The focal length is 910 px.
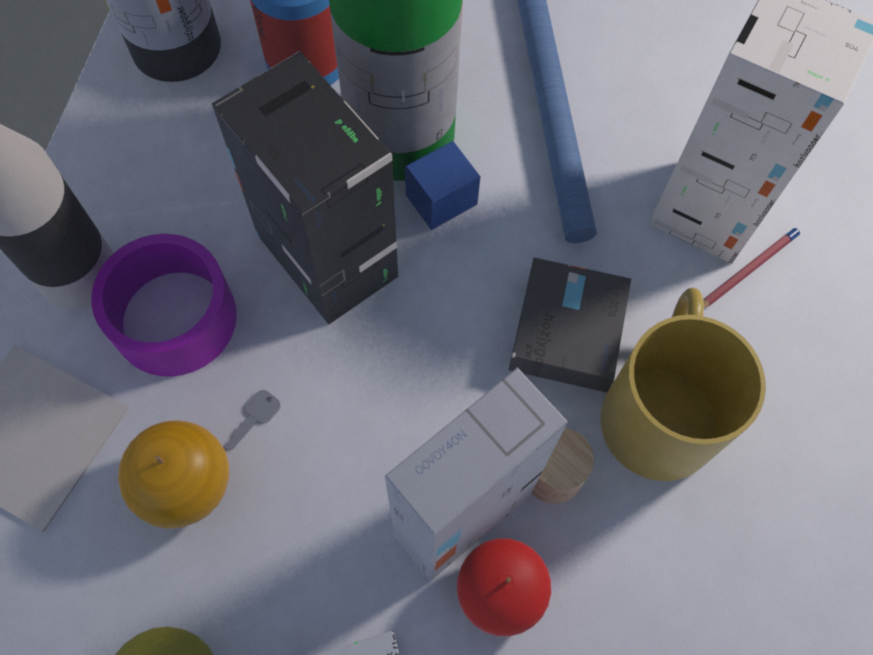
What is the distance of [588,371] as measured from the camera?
63.6cm

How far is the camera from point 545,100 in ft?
2.397

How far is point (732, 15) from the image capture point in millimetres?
795

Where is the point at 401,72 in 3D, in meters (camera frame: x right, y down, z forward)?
(-0.023, -0.169, 0.602)

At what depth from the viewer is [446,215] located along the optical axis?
70.0cm

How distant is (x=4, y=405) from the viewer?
64.6 centimetres

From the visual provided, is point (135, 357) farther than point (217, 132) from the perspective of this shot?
No

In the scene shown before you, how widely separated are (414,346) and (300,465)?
11.9 centimetres

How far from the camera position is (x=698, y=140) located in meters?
0.603

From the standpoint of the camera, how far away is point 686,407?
0.652m

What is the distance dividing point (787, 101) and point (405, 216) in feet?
0.969

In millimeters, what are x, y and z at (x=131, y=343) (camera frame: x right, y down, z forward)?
(-207, 11, 618)

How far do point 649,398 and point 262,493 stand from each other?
28.1cm

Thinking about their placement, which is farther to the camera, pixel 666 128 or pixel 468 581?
pixel 666 128

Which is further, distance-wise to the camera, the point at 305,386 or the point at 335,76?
the point at 335,76

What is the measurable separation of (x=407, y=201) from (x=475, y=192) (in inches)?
2.26

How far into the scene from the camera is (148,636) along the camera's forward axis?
0.542 meters
